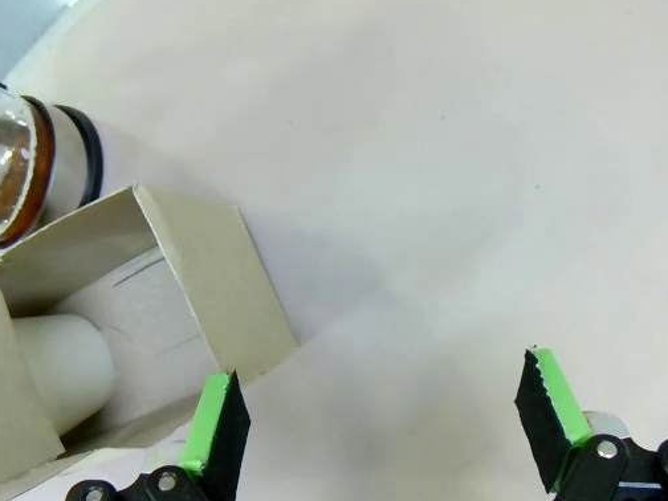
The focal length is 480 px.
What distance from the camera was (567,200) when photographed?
22.5 cm

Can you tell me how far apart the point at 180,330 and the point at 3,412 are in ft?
0.389

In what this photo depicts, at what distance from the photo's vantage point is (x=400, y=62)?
244 millimetres

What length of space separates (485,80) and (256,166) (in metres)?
0.131

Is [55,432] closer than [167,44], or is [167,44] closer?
[55,432]

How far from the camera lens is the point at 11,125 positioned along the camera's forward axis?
193 millimetres

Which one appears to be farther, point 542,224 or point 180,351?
point 180,351

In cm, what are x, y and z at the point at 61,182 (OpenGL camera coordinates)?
(-14.8, 3.7, -23.1)

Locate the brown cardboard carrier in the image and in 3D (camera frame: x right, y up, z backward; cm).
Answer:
(202, 277), at (-4.9, -1.0, -17.4)

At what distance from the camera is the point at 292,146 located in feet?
0.825

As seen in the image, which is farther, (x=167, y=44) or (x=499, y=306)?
(x=167, y=44)

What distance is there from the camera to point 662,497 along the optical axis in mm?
77

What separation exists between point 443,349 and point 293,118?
14.4cm

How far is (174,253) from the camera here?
162 mm

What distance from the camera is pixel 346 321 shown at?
9.51 inches

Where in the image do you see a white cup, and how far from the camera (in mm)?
[58,363], 214 mm

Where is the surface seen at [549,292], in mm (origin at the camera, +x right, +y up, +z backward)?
(108, -21, -224)

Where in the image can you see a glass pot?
(7,168)

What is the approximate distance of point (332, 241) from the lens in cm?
24.5
